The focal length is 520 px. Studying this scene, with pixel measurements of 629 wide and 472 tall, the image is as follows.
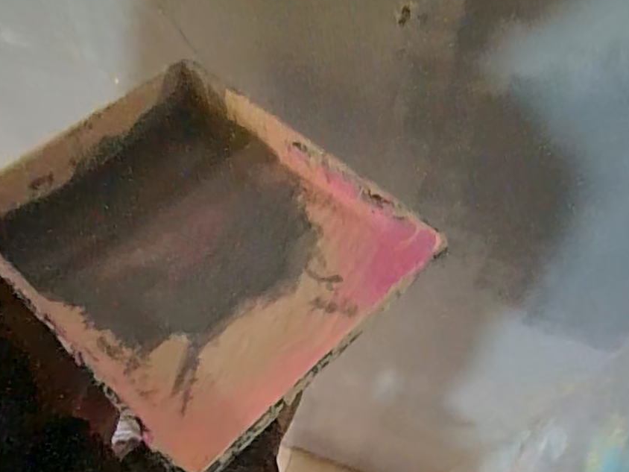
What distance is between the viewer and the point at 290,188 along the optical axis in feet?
1.759

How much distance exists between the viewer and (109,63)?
818 mm

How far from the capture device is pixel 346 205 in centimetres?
50.7

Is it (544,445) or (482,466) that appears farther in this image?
(482,466)

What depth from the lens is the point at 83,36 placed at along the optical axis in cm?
77.9

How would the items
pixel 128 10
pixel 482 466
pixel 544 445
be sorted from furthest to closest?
pixel 482 466
pixel 544 445
pixel 128 10

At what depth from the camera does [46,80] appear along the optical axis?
3.142 feet

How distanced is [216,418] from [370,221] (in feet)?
0.730

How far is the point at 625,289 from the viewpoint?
2.508 ft

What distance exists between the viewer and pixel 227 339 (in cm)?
42.4

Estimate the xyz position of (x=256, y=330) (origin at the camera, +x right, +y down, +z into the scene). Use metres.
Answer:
(-0.048, 0.079, 0.431)

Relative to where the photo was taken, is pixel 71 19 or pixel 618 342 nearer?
pixel 71 19

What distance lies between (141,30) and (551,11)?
1.751 feet

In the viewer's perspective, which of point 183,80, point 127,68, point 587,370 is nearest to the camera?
point 183,80

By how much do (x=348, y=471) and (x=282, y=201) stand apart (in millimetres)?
1860

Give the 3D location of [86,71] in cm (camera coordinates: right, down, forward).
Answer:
(-37.5, -27.0, 85.4)

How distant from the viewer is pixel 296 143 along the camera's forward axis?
519 mm

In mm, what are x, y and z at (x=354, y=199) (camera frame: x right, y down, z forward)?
(38, -35, 502)

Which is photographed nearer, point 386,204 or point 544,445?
point 386,204

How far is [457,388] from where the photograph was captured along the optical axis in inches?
52.58

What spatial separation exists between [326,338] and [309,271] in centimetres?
7.3

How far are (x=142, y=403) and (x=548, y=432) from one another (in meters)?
0.939

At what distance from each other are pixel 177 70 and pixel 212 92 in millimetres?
50
